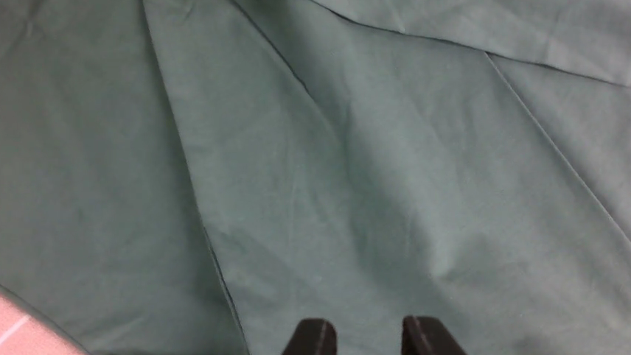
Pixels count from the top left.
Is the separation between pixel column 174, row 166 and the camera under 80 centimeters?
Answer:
yes
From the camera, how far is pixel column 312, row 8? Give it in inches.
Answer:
14.4 inches
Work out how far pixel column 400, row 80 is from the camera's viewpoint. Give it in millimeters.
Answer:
356 millimeters
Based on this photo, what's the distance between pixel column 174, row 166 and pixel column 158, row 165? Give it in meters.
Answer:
0.009 meters
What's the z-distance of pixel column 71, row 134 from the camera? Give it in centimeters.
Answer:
36.8 centimeters
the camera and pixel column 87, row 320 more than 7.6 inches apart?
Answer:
yes
